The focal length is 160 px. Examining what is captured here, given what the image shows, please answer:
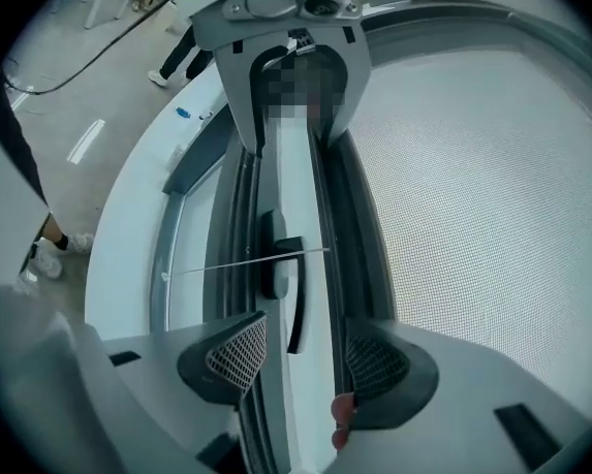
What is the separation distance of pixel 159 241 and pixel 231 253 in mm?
681

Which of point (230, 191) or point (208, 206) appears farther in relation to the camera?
point (208, 206)

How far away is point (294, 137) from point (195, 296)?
1.893ft

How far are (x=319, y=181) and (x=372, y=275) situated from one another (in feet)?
0.273

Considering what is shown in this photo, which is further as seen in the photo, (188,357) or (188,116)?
(188,116)

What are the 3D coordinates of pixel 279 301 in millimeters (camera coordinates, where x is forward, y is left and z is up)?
(194, 22, -83)

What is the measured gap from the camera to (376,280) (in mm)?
93

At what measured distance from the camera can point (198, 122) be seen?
81.0cm

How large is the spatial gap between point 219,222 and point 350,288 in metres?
0.197

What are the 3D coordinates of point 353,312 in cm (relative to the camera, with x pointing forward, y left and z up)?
(9.6, -3.9, -5.2)

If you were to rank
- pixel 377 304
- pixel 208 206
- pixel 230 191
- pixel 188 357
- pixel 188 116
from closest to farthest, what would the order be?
1. pixel 188 357
2. pixel 377 304
3. pixel 230 191
4. pixel 208 206
5. pixel 188 116

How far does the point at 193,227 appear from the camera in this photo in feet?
1.888

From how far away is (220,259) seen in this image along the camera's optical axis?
183 millimetres

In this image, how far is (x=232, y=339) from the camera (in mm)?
64

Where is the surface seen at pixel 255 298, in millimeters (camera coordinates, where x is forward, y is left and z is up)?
(173, 47, -72)

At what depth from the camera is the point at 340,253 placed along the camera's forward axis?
4.27 inches

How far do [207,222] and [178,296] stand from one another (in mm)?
346

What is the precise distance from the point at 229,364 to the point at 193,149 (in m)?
0.655

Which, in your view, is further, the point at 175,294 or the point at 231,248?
the point at 175,294

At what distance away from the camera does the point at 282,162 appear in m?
0.292

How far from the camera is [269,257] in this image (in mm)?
187

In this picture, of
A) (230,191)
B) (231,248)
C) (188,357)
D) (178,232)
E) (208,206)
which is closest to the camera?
(188,357)

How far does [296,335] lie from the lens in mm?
132
